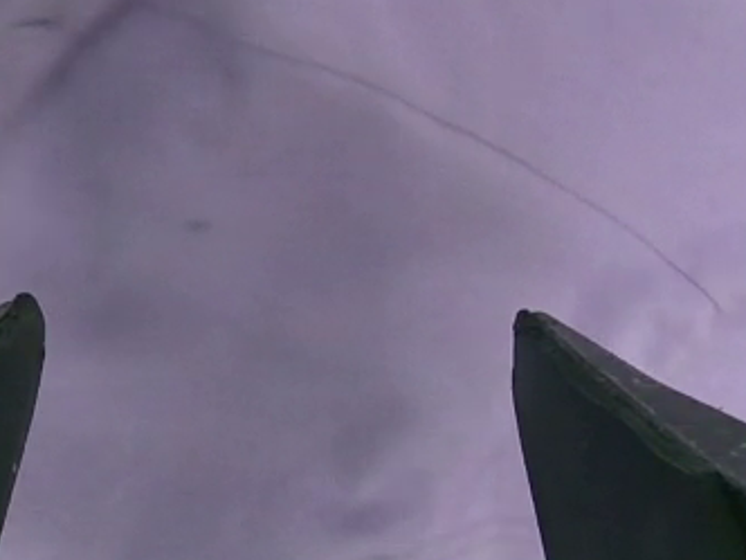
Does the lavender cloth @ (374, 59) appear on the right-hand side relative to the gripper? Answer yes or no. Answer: Yes
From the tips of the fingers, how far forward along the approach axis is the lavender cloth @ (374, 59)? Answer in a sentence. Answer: The along-axis distance from the fingertips to the lavender cloth @ (374, 59) works out to 8.6 cm.
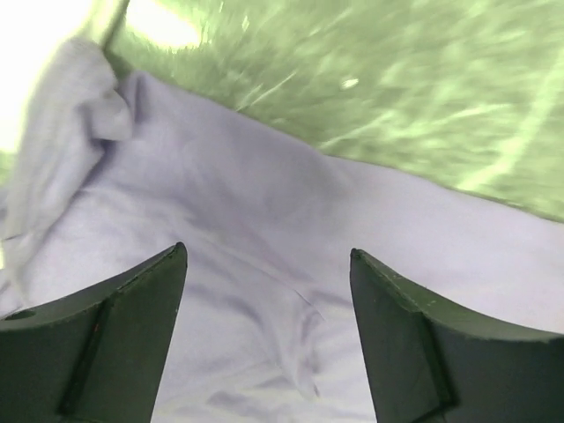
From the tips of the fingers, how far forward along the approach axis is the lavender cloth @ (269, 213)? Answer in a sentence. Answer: The along-axis distance from the fingertips to the lavender cloth @ (269, 213) works out to 6.4 cm.
